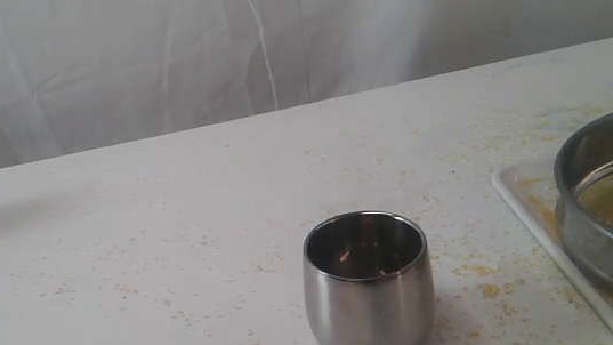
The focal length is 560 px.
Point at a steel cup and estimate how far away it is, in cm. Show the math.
Location: (368, 289)
Edges: (303, 294), (432, 288)
Size in the image = sqrt((432 - 303)^2 + (294 - 288)^2) = 129 px
True size ≈ 6.9 cm
Distance from the camera = focal length * true size / size in the image = 560 * 6.9 / 129 = 30.0 cm
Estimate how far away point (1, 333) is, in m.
0.418
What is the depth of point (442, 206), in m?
0.459
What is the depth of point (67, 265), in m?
0.485
